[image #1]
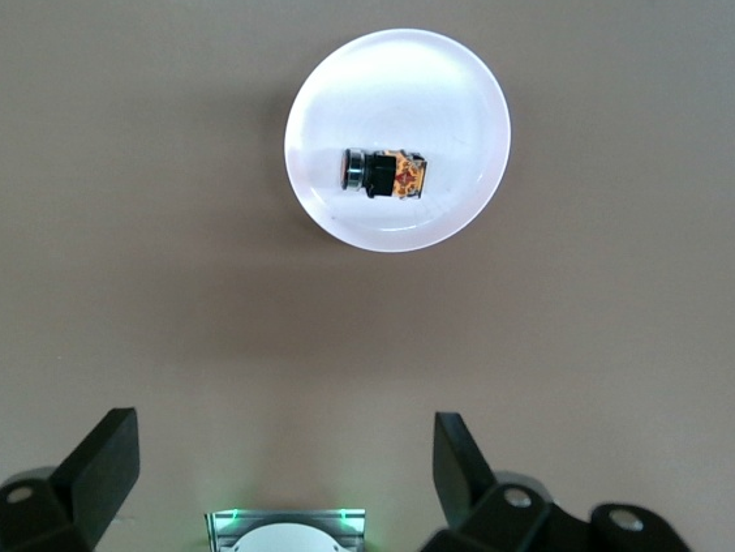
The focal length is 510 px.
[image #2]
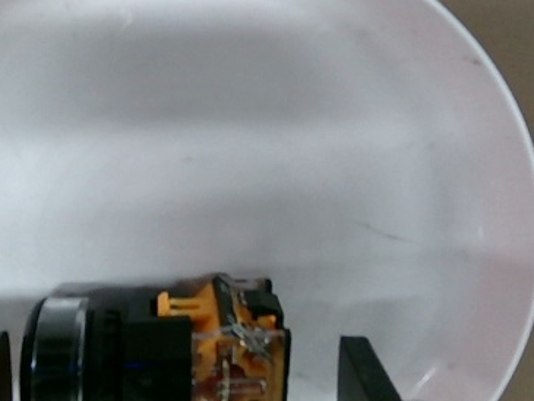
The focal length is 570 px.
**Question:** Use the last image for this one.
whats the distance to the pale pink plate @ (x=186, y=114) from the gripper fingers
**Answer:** 2.7 inches

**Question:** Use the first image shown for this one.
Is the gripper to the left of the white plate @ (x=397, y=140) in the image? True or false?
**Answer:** True

